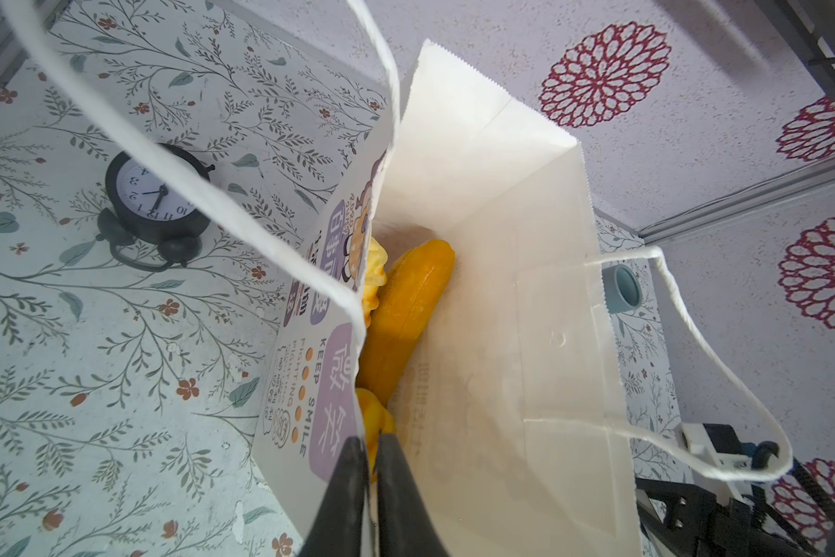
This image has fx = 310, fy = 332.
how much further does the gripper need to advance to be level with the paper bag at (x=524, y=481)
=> 0.037 m.
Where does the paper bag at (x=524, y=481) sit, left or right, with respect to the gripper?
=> Right.
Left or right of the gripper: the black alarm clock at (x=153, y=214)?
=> Left.
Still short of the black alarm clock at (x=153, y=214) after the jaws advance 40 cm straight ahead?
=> No.
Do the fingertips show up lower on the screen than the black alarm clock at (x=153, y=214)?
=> Yes.
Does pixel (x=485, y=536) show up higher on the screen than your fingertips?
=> No.
